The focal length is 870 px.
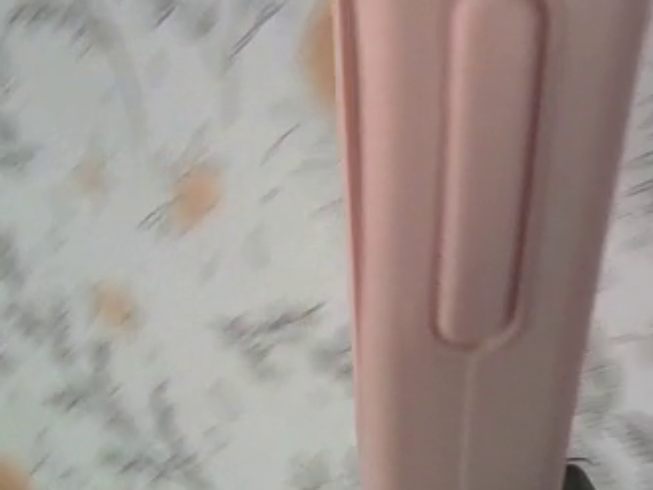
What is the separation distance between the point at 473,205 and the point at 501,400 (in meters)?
0.015

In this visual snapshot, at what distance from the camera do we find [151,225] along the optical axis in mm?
255

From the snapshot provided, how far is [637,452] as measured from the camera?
7.27 inches

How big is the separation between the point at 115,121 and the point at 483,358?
0.704 ft

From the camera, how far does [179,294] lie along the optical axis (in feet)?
0.828

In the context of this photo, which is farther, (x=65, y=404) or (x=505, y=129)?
(x=65, y=404)

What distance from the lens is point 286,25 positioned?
22.2 centimetres

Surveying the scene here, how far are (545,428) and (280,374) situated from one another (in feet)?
0.589

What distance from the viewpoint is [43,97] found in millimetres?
272

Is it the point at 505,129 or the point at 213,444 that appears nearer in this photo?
the point at 505,129

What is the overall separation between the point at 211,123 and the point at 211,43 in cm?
2.1

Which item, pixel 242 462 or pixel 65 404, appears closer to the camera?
pixel 242 462

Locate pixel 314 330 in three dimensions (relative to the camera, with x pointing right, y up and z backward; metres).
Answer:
(-0.002, -0.022, -0.229)

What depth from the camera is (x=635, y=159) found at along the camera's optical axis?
0.177 metres

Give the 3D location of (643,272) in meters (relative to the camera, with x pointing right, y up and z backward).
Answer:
(0.069, -0.006, -0.179)

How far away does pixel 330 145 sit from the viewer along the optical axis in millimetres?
219

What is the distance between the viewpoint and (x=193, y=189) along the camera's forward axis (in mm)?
245

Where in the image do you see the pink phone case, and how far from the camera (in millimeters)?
(493,125), 52 millimeters
